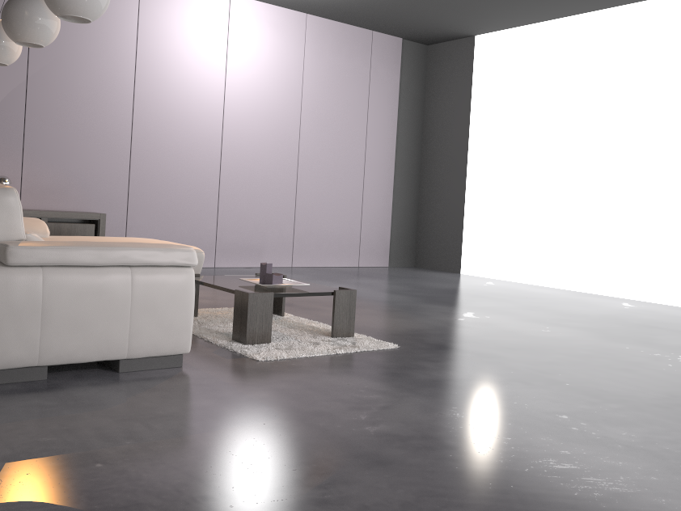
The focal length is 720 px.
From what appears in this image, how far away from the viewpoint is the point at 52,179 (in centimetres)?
684

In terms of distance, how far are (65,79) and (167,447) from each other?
5.55 m

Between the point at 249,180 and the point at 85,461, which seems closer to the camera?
the point at 85,461

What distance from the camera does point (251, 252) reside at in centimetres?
818

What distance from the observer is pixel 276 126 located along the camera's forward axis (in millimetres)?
8217

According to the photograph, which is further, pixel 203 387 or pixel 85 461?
pixel 203 387

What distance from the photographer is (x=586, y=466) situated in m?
2.21

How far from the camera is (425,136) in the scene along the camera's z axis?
9.53 meters

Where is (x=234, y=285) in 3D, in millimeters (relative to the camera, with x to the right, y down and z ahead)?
(-592, 169, 4067)

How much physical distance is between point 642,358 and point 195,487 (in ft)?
9.70

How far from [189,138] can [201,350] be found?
4.46 meters

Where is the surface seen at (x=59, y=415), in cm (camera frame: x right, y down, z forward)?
(-94, 53, 246)

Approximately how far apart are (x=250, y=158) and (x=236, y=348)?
4.72 metres

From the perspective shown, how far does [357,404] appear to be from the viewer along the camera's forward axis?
277 cm

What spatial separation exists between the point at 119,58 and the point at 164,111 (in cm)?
67

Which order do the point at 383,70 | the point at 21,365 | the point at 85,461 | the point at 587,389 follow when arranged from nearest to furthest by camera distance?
the point at 85,461, the point at 21,365, the point at 587,389, the point at 383,70

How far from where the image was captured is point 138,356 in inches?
121

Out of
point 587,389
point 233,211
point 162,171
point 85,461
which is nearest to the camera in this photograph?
point 85,461

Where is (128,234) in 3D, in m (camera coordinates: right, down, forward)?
(-2.14, -0.21, 7.32)

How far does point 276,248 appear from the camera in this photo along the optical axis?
27.4ft

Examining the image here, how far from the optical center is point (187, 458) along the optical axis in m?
2.12

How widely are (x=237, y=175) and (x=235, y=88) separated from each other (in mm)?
954

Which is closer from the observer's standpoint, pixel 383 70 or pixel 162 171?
pixel 162 171
